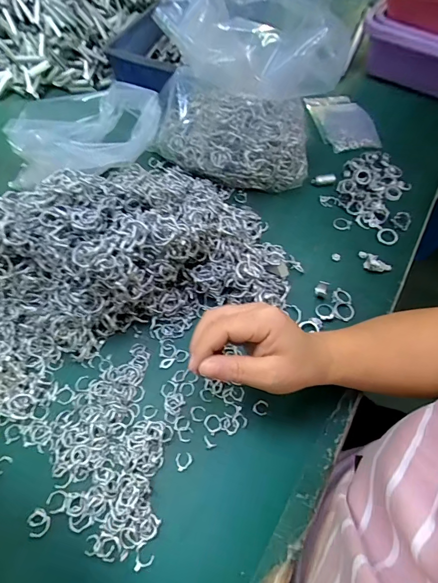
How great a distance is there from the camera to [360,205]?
0.476 metres

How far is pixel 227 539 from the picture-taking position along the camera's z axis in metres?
0.301

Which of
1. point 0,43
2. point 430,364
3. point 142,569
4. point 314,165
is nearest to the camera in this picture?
point 142,569

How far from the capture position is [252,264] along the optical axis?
39.2 cm

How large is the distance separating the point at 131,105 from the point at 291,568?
523 millimetres

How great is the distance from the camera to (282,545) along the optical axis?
0.976 feet

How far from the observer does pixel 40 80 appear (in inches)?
24.06

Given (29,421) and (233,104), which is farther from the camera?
(233,104)

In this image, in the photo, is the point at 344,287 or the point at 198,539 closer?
the point at 198,539

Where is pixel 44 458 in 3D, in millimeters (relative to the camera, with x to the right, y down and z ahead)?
(-161, 155, 326)

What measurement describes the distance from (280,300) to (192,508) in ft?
0.732

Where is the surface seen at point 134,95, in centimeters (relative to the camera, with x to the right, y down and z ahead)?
(-10.4, -24.2, 43.6)

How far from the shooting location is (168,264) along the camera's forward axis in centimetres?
35.7

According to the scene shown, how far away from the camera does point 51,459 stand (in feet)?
1.066

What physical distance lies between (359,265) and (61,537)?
415 mm

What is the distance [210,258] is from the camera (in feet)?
1.313

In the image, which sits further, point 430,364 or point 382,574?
point 430,364

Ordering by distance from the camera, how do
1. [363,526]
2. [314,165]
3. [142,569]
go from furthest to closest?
[314,165]
[142,569]
[363,526]

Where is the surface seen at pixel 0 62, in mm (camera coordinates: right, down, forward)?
(-379, -398, 614)

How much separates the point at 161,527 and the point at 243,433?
105mm

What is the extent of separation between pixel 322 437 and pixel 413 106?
1.757 ft

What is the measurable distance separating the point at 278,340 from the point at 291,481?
0.146 metres

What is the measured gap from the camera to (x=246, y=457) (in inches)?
13.08
